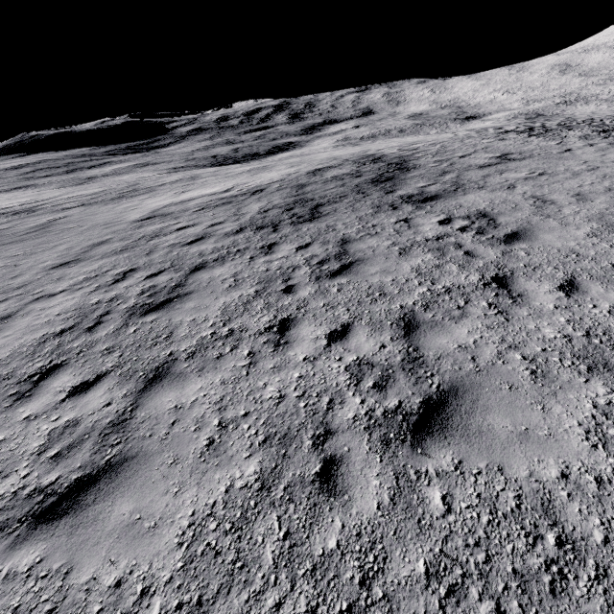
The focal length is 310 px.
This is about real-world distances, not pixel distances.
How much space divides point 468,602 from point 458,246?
6.65 metres

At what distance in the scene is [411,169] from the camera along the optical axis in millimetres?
15766

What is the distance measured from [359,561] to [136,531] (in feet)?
6.96

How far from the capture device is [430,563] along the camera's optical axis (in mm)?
2482

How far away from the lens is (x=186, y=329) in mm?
5832

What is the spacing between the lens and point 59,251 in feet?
36.8

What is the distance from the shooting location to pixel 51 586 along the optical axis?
268 cm

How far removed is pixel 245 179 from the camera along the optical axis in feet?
64.2

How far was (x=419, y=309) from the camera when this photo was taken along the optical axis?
5371mm

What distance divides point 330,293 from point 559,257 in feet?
15.4

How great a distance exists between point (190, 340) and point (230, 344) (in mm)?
847

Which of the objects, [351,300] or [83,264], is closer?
[351,300]

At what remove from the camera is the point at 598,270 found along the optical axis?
18.6 ft

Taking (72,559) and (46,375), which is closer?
(72,559)

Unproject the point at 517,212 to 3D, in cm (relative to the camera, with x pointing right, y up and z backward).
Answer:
(589, 265, -859)

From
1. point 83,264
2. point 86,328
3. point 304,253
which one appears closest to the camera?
point 86,328

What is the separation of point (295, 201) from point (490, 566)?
12.6 meters

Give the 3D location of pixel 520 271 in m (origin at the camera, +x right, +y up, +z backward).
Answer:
(4.17, 0.70, -6.00)

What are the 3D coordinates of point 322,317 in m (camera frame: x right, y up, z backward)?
(0.29, -0.18, -5.57)

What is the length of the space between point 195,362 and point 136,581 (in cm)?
279

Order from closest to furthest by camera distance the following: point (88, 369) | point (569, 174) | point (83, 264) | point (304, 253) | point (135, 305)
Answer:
1. point (88, 369)
2. point (135, 305)
3. point (304, 253)
4. point (83, 264)
5. point (569, 174)

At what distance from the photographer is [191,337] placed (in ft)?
18.4

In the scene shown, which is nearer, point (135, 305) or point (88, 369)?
point (88, 369)
